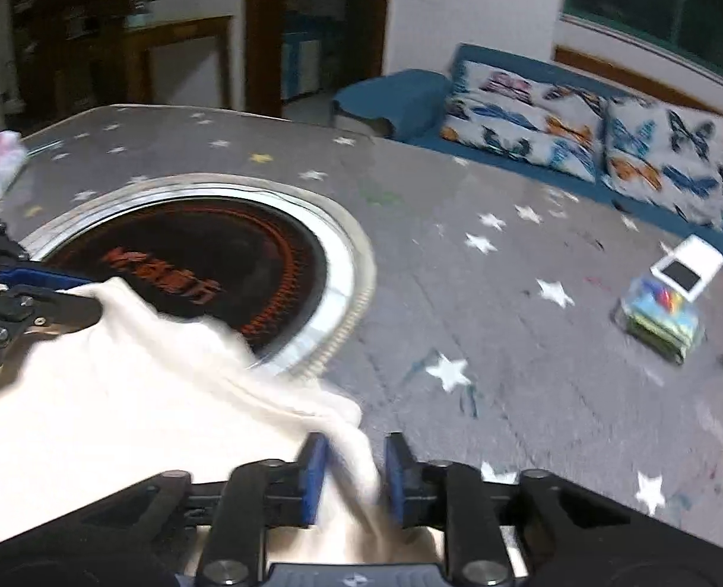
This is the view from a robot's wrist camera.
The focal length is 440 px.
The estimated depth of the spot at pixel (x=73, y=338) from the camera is 0.2 m.
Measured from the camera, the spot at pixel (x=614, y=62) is 1.6 m away.
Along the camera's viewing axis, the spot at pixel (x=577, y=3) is 1.6 m out.
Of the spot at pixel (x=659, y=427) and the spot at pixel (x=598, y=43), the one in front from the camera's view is the spot at pixel (x=659, y=427).
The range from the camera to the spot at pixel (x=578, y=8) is 1.6 m.
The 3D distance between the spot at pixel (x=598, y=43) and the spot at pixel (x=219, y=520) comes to 2.3 m.
